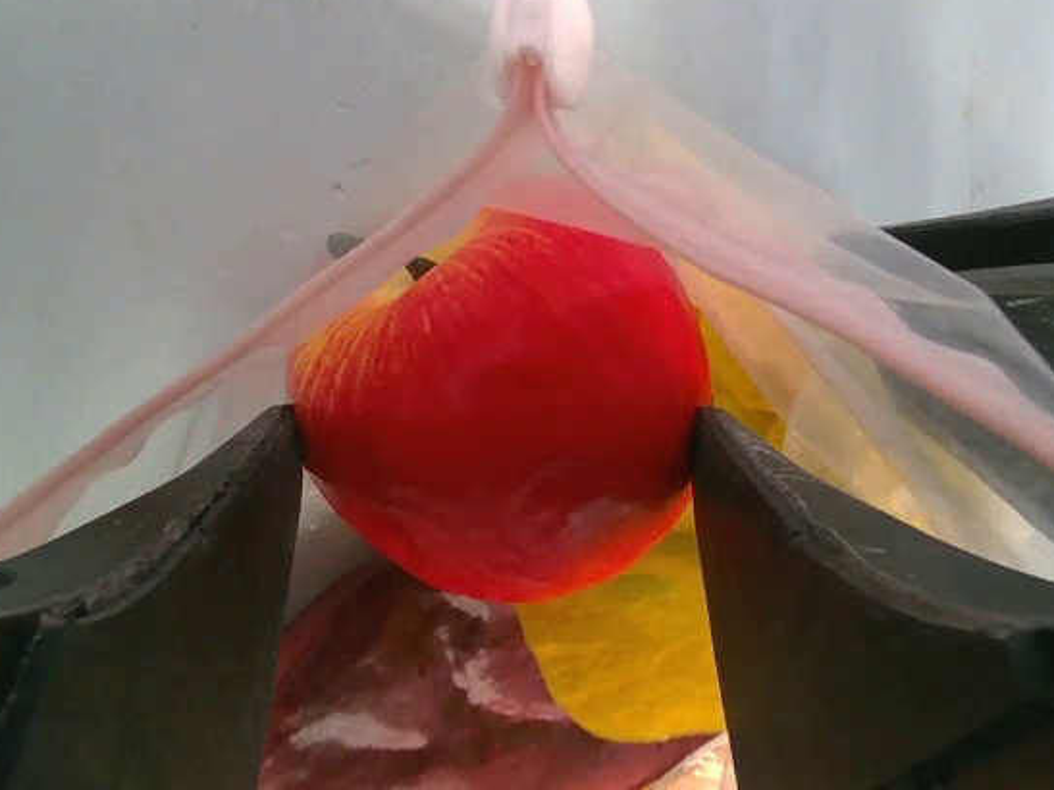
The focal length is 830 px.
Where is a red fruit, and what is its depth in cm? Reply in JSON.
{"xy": [501, 390], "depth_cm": 12.5}
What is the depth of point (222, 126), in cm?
17.6
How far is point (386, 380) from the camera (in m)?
0.127
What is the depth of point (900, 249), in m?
0.207
